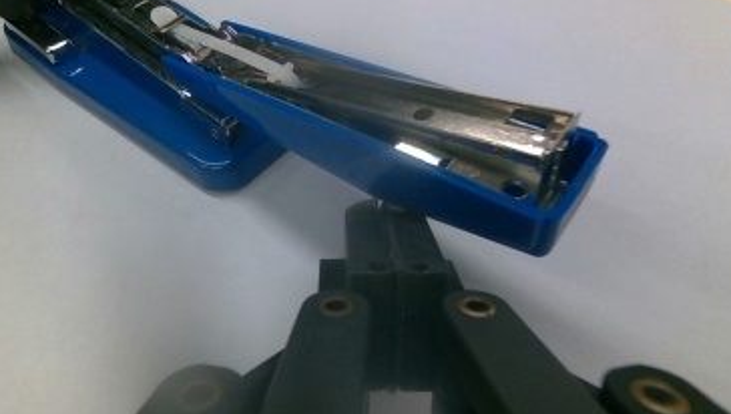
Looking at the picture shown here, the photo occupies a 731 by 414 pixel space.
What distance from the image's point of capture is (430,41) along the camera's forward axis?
183mm

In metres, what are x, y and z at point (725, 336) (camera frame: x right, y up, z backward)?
(0.092, -0.033, -0.116)

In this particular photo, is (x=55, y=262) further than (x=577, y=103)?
No

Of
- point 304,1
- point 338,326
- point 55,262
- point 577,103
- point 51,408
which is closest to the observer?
point 338,326

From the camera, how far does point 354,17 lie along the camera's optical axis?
0.626 ft

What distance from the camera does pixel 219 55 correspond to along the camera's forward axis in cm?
12.2

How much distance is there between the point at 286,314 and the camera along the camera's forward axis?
112 millimetres

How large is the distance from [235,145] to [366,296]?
7.5 centimetres

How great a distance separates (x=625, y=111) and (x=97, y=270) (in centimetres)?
18.3

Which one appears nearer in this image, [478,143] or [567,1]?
[478,143]

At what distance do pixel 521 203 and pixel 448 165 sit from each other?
1.5 centimetres

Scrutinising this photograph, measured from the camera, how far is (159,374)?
10.2 centimetres

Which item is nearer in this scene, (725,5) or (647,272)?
(647,272)

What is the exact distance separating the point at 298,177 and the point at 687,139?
0.135 metres

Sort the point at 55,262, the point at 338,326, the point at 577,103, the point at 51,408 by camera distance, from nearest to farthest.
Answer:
the point at 338,326
the point at 51,408
the point at 55,262
the point at 577,103

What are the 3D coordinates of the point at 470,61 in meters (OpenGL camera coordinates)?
(0.042, 0.058, -0.176)

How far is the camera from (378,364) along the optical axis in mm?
76

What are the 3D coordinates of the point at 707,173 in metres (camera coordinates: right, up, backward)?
(0.111, 0.011, -0.147)

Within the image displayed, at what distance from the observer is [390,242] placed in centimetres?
8.4

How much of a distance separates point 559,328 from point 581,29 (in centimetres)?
14.0

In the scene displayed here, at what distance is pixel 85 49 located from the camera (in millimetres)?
150

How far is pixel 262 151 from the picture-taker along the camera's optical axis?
0.436ft

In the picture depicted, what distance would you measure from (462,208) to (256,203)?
74 millimetres
